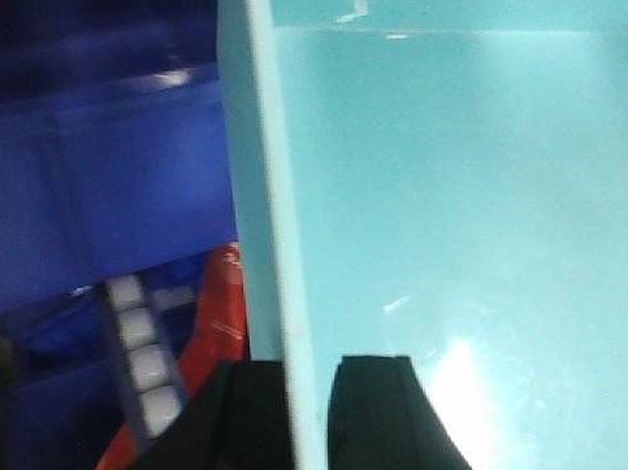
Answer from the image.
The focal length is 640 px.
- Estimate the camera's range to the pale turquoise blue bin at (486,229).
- 21.6 centimeters or so.
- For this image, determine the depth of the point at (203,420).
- Around 9.2 centimeters.
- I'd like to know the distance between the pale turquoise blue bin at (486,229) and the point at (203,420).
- Just about 14.6 centimeters.
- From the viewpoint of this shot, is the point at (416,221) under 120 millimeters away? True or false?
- False.
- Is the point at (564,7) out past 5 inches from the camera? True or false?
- True.
